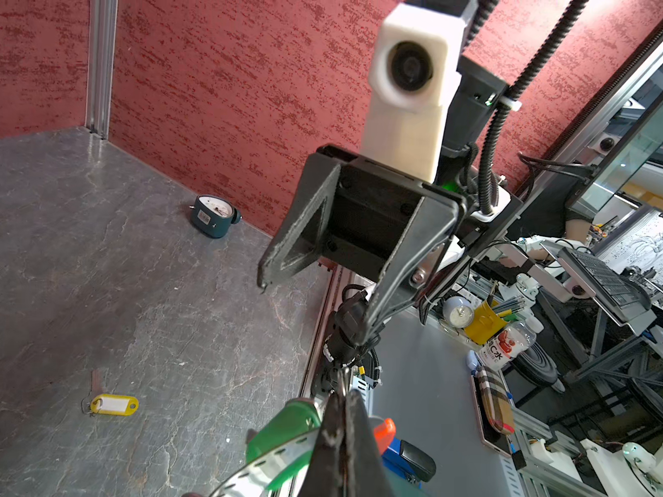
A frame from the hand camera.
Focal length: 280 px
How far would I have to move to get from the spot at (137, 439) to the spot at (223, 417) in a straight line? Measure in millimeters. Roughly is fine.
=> 101 mm
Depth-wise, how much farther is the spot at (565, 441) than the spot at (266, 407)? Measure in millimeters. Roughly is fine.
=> 274 mm
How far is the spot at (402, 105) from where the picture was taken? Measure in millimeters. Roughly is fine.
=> 139 mm
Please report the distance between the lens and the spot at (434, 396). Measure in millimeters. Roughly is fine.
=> 636 mm
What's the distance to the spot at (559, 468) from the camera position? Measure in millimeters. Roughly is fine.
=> 649 mm
